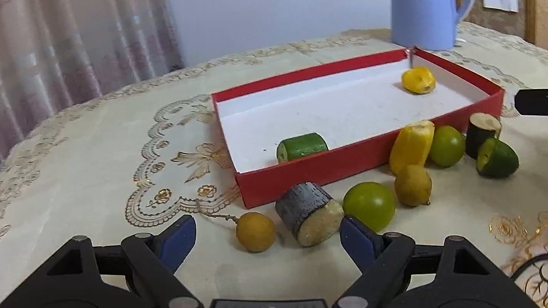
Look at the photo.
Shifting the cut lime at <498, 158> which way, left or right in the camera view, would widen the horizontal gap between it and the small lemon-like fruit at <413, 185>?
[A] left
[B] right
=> B
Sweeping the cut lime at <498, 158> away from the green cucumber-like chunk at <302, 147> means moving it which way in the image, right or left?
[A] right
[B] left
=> A
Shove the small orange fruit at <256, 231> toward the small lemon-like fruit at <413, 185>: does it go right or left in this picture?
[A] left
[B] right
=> B
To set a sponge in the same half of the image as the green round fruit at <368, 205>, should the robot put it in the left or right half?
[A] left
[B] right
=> B
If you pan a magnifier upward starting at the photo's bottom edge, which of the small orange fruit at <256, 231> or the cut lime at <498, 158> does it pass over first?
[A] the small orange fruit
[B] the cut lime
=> A
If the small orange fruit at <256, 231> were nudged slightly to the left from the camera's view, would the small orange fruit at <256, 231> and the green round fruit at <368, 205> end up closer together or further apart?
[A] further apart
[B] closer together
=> A
